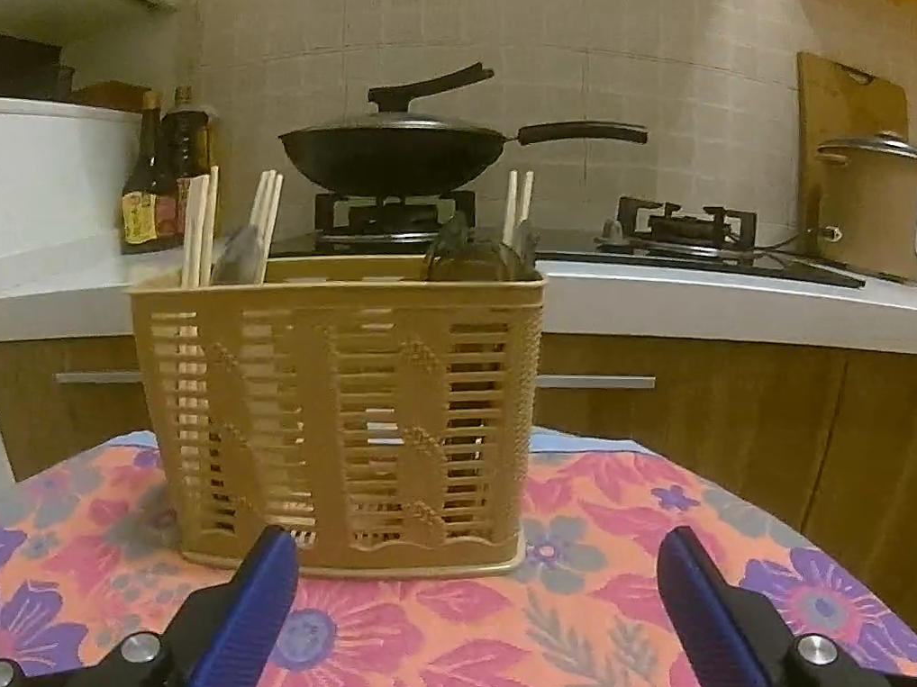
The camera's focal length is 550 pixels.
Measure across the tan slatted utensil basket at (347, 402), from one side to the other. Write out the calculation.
True span ≈ 16.2 cm
Opposite edges: (330, 574), (338, 258)
Span in pixels = sqrt((338 - 330)^2 + (574 - 258)^2) = 316 px
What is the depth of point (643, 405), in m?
0.51
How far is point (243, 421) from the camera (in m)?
0.23
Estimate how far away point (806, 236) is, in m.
0.97
